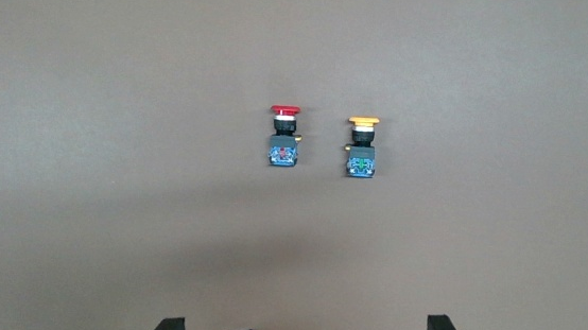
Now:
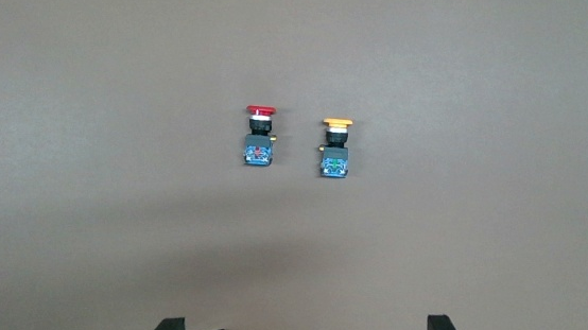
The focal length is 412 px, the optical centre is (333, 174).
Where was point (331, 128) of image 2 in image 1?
[357, 127]
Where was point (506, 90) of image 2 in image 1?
[542, 83]
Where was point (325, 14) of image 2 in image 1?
[349, 9]
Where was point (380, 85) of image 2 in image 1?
[407, 81]
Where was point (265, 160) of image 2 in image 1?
[290, 161]
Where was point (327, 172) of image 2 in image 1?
[353, 172]
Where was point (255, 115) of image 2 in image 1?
[279, 115]
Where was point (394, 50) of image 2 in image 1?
[421, 44]
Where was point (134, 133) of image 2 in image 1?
[160, 135]
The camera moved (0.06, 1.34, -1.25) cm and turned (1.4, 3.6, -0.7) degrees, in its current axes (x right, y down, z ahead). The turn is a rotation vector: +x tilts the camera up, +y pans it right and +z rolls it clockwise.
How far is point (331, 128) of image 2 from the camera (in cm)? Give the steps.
Match in image 1: (357, 127)
Lens distortion: small
With the camera's turn undone = (357, 127) rotated by (-1.4, -3.6, 0.7) degrees = (332, 137)
Disparity in y = 137 − 128 = 9 px, too small to triangulate
Estimated depth ≈ 54.3 cm
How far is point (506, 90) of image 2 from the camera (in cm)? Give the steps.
Match in image 1: (542, 83)
Lens distortion: small
With the camera's turn undone = (542, 83) rotated by (-1.4, -3.6, 0.7) degrees = (510, 98)
Disparity in y = 98 − 90 = 8 px, too small to triangulate
Estimated depth ≈ 56.6 cm
